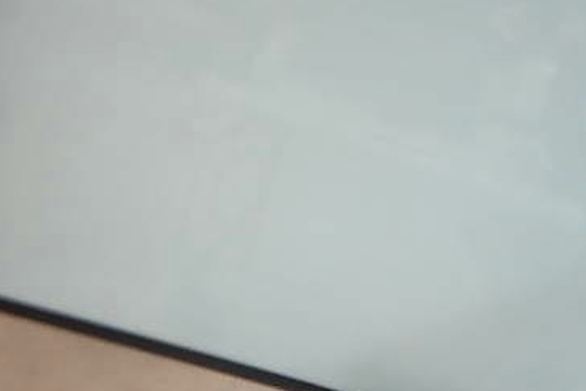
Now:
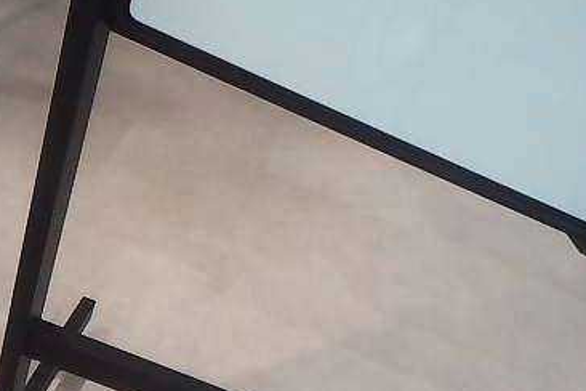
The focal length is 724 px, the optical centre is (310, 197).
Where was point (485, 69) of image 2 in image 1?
[244, 285]
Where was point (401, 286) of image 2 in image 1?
out of view
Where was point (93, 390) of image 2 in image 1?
out of view
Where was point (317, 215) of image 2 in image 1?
[169, 373]
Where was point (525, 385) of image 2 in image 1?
out of view
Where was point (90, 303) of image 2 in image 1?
out of view
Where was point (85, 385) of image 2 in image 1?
out of view
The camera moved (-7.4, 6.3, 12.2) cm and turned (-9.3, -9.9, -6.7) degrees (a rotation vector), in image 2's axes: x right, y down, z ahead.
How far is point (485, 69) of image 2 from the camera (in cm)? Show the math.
Match in image 1: (244, 285)
Lens distortion: small
With the camera's turn undone = (244, 285) rotated by (9.3, 9.9, 6.7) degrees = (367, 166)
Disparity in x = 367 - 485 = -118 px
Pixels from centre = 367 - 310 = 57 px
Depth = (focal length * move right - pixels from centre * move ahead) / disparity = (724 * (-7.4) - 57 * 12.2) / (-118) = (-5357.6 - 695.4) / (-118) = -6053 / (-118) = 51.3 cm
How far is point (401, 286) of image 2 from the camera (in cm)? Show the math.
Match in image 1: out of view, so can't triangulate
Depth by eye ≈ 152.9 cm
